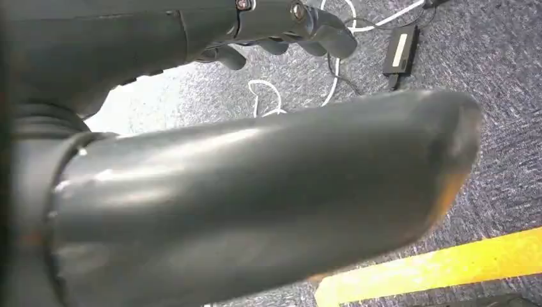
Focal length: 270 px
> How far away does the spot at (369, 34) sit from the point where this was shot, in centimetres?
Around 67.6 cm.
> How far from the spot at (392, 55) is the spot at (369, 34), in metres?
Roughly 0.124 m in a straight line.
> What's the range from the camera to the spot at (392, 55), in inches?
I'd estimate 23.2 in.
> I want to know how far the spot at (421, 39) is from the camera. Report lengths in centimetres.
Close to 56.7 cm.
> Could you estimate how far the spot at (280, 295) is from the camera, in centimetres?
It's roughly 64.2 cm from the lens.
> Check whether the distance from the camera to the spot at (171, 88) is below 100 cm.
no
